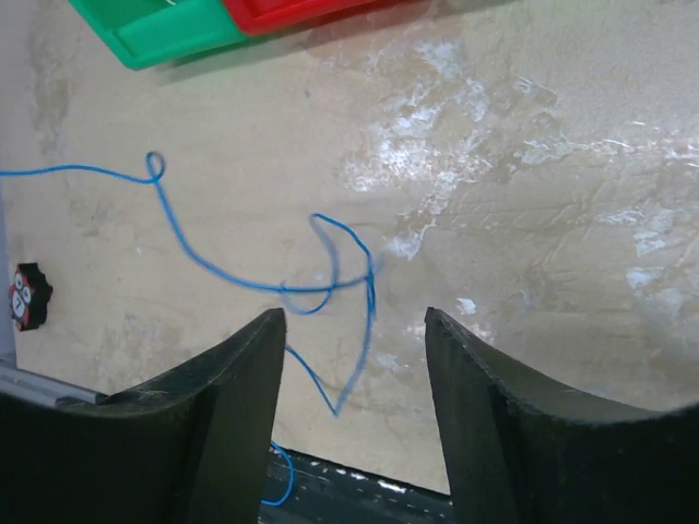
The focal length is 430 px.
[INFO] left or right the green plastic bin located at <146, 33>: Left
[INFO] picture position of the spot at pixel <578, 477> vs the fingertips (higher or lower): Lower
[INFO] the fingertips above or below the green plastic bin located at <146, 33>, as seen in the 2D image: Below
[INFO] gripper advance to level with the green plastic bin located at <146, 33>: 219 millimeters
